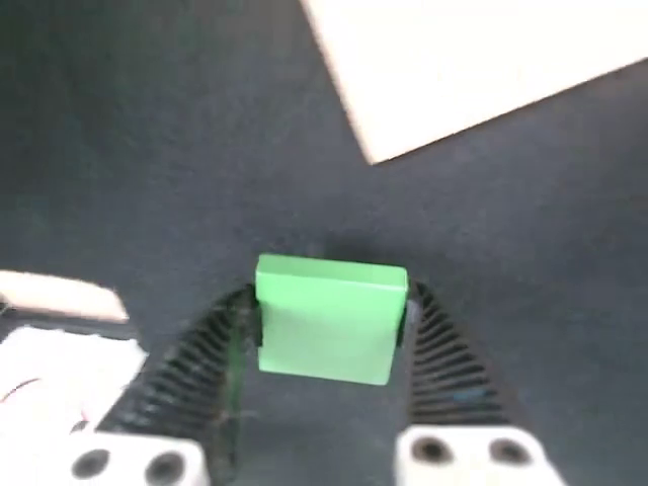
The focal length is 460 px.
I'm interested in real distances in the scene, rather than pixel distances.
[request] What's the distance between pixel 317,144 and pixel 126,71?
[reply] Roughly 2.1 inches in a straight line.
[request] Could you estimate how far pixel 126,71 is from the camera?
[reply] About 4.9 inches.
[request] Depth estimate for pixel 588,137, please.
[reply] Its depth is about 4.7 inches.
[request] Pixel 584,378 is further than pixel 316,296 by how much?
[reply] Depth difference is 1.8 inches.
[request] Find the distance between pixel 411,173 and the camera.
[reply] Approximately 5.1 inches.
